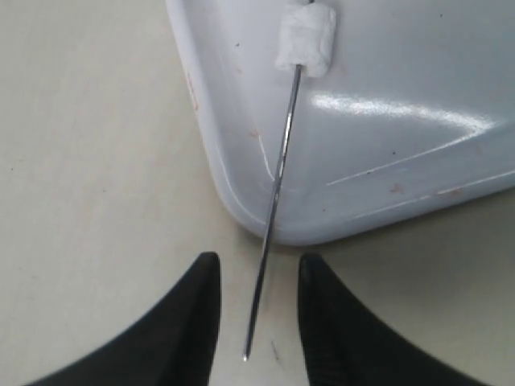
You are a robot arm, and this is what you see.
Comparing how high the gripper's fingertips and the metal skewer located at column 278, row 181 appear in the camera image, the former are lower.
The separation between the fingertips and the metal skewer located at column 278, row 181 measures 4 centimeters.
